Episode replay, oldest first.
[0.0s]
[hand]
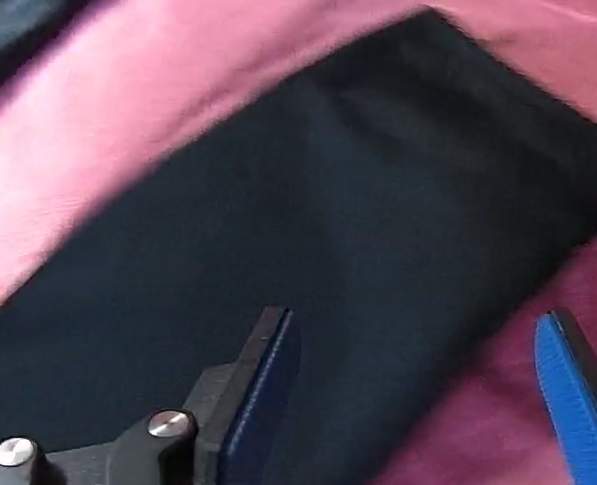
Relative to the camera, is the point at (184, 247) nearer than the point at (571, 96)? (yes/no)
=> No
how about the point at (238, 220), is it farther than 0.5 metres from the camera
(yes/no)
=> No
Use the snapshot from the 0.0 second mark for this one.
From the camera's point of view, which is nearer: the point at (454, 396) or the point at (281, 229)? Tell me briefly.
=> Closer: the point at (454, 396)
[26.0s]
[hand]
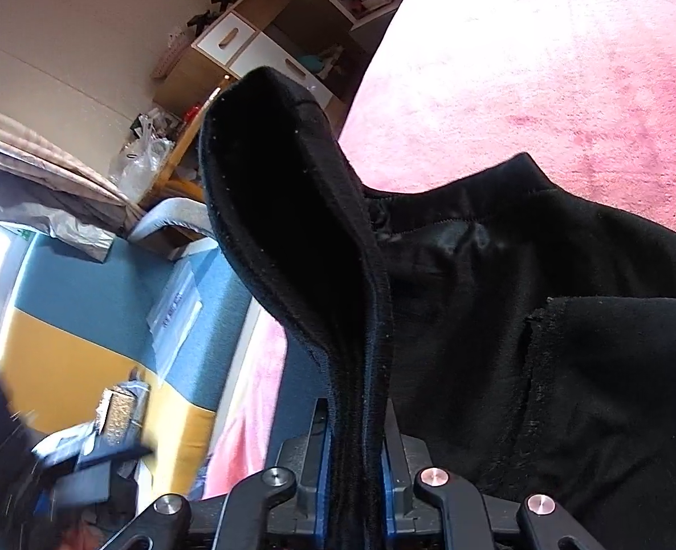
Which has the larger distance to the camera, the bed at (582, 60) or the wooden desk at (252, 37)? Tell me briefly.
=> The wooden desk is further away.
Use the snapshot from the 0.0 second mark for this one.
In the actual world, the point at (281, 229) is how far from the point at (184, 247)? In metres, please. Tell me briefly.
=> approx 0.052 metres
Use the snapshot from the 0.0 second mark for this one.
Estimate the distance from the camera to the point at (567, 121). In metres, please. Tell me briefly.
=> I'd say 0.207 metres.
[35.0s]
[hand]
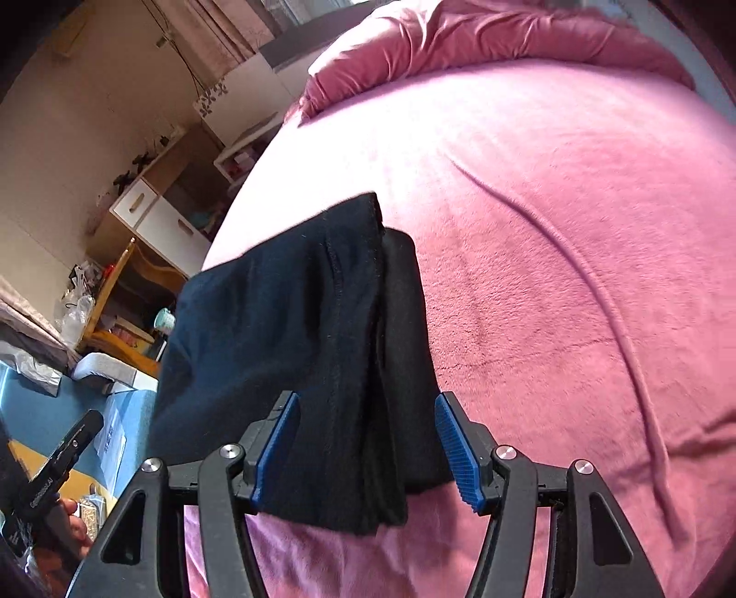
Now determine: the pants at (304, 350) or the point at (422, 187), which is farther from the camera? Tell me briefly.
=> It's the point at (422, 187).
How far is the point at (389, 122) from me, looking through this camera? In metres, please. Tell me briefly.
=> I'd say 0.451 metres.
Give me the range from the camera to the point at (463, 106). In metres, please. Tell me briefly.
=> Roughly 0.390 metres.
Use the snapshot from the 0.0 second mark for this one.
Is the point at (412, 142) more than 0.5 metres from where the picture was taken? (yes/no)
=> No
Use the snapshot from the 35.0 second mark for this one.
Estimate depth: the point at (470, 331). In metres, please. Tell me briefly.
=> 0.197 metres, roughly.
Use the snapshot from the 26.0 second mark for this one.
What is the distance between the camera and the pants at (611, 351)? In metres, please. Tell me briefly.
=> The pants at (611, 351) sit about 0.112 metres away.
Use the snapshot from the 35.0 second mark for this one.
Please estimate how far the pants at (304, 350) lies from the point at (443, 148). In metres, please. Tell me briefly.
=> It's about 0.334 metres.
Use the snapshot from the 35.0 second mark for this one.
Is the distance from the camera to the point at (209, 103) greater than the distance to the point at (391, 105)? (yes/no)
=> Yes
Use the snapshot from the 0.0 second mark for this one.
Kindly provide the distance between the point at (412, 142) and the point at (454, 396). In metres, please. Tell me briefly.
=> I get 0.111 metres.
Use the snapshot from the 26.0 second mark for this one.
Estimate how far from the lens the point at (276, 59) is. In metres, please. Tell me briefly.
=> That's 1.330 metres.
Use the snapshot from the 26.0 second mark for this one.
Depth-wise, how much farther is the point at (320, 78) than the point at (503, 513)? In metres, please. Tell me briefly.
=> 1.529 metres more distance.
